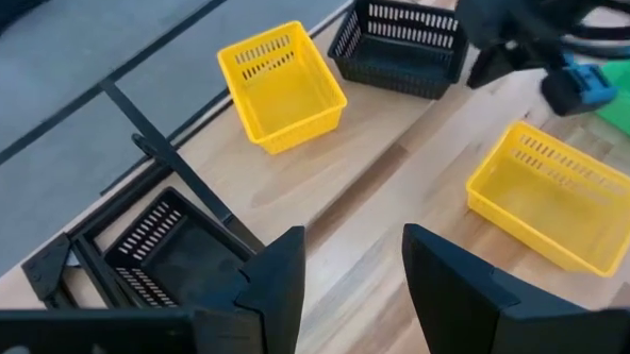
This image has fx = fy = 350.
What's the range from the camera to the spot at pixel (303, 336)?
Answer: 37.8 cm
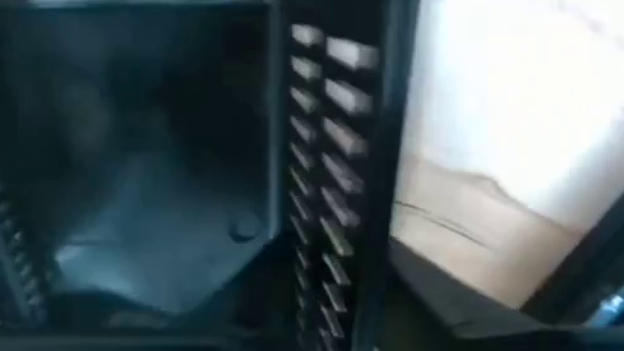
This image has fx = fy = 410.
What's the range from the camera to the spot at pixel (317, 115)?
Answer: 8.7 cm
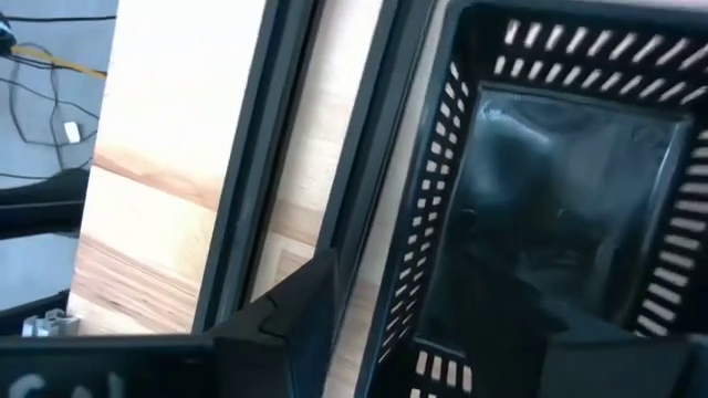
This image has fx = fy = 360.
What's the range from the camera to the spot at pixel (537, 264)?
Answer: 16.2 cm
